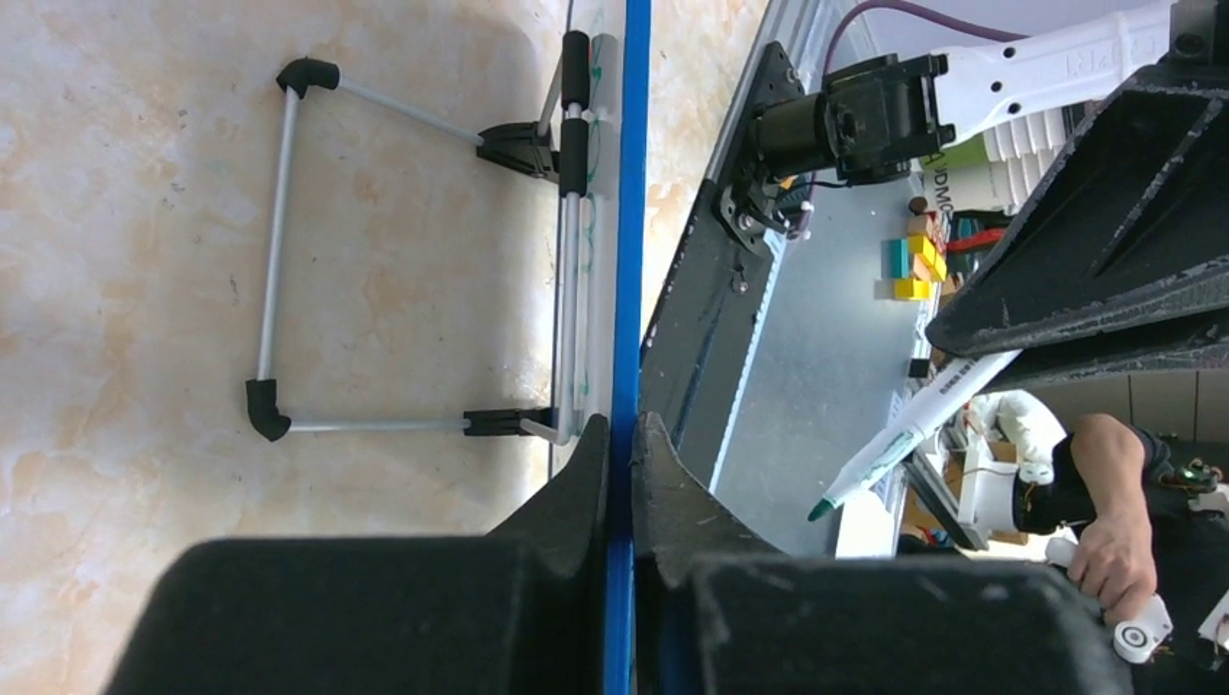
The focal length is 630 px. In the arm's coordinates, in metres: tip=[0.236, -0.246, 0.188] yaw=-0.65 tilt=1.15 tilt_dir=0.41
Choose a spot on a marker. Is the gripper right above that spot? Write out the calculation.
Marker: pixel (961, 380)
Going straight down, the gripper lands at: (323, 405)
Error right in the picture ≈ 0.063 m
Error up in the picture ≈ 0.011 m
Picture right, in the arm's axes = (cos(yaw), sin(yaw)) = (cos(-0.65), sin(-0.65)) = (0.796, -0.605)
Picture up, in the arm's axes = (-sin(yaw), cos(yaw)) = (0.605, 0.796)
Move = error right · picture right + error up · picture up = 0.063 · (0.796, -0.605) + 0.011 · (0.605, 0.796) = (0.057, -0.029) m
Goal = tip + move = (0.236, -0.246) + (0.057, -0.029) = (0.293, -0.275) m
Length of the move = √(0.057² + (-0.029)²) = 0.064 m
Lined up (within 0.02 m)? 0.064 ≥ 0.02, so no
